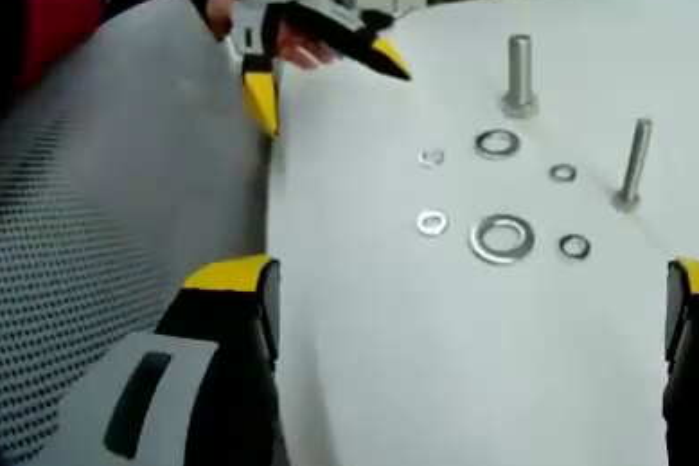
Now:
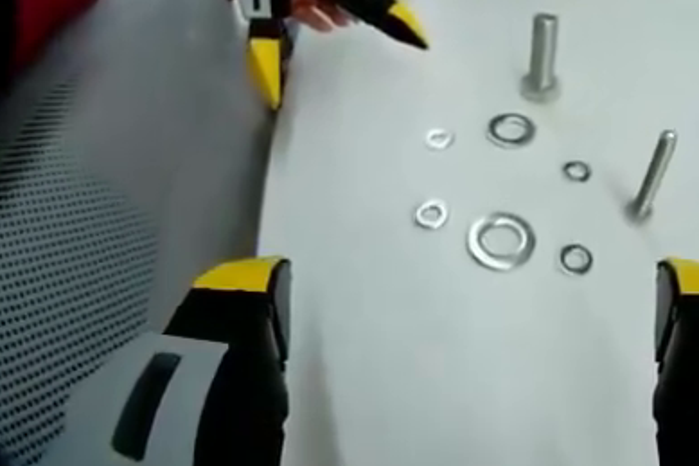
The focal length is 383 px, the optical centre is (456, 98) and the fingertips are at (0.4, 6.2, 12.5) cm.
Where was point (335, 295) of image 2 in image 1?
[332, 301]
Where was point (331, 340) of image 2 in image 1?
[327, 347]
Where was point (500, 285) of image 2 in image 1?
[502, 276]
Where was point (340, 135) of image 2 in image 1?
[335, 161]
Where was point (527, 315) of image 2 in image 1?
[534, 301]
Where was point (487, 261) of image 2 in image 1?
[489, 257]
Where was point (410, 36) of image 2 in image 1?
[393, 69]
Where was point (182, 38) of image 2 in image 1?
[174, 78]
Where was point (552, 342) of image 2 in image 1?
[562, 322]
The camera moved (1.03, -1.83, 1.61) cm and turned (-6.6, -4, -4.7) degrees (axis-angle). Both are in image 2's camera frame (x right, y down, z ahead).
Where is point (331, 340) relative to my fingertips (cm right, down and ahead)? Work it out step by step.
In image 1: (327, 347)
Lens distortion: too large to triangulate
Estimated depth ≈ 14.4 cm
Right of the camera ≈ -5.8 cm
Down from the camera ≈ 11.2 cm
Offset = (right, down, depth) - fingertips = (-5.8, 11.2, 14.4) - (0.4, 6.2, 12.5) = (-6.2, 5.0, 1.9) cm
Between the fingers? no
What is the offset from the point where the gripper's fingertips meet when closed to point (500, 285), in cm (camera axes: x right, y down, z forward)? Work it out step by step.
In image 1: (502, 276)
Lens distortion: large, but it mostly cancels out here
Corrected for the turn = (502, 276) rotated by (6.6, 4, 4.7) degrees = (514, 230)
Parallax in y = 230 - 285 = -55 px
Pixels from centre = 230 - 98 = 132 px
Depth = (focal length * move down - pixels from centre * move ahead) / parallax = (383 * (-1.83) - 132 * 1.61) / (-55) = (-700.89 - 212.52) / (-55) = -913.41 / (-55) = 16.6 cm
Right of the camera ≈ 2.1 cm
Down from the camera ≈ 8.9 cm
Offset = (right, down, depth) - fingertips = (2.1, 8.9, 16.6) - (0.4, 6.2, 12.5) = (1.7, 2.7, 4.1) cm
Between the fingers? no
